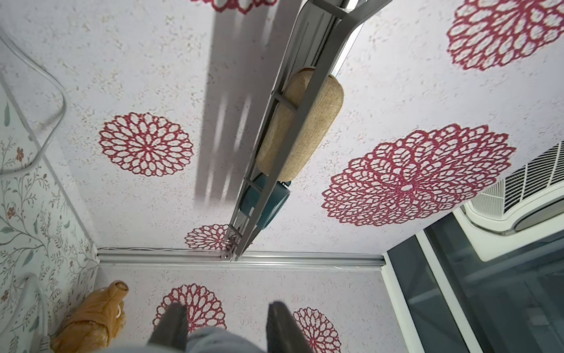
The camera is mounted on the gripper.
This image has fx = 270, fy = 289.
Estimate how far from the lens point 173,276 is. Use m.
Somewhere near 0.815 metres.

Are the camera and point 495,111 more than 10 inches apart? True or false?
true

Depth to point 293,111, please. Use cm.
The depth is 29.6 centimetres.

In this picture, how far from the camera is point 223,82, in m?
It's about 0.390 metres away.

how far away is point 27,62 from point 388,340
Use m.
Around 1.088 metres, point to point.

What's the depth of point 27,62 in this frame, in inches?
11.6 inches from the camera.

